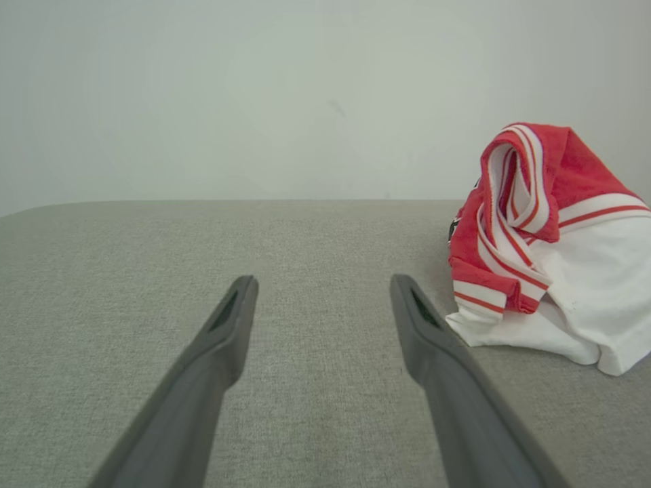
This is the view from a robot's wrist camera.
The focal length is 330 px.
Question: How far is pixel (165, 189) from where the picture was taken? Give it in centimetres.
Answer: 67.8 cm

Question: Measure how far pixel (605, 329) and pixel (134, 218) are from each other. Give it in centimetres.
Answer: 43.0 cm

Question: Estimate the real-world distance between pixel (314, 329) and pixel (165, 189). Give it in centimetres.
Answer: 57.6 cm

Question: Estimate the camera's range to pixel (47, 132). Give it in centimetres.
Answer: 58.9 cm

